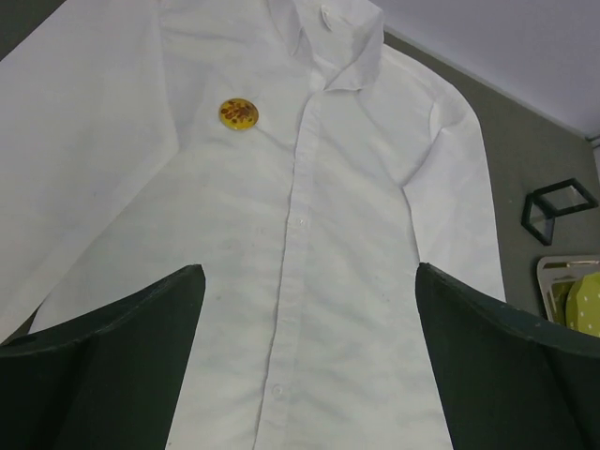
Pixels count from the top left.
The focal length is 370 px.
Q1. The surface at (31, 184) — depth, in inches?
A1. 11.9 in

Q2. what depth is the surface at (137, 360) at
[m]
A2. 0.093 m

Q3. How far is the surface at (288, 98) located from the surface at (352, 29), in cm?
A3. 18.7 cm

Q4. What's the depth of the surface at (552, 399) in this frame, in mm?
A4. 64 mm

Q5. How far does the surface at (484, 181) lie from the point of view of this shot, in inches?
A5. 22.8 in

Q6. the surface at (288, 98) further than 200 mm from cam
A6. yes

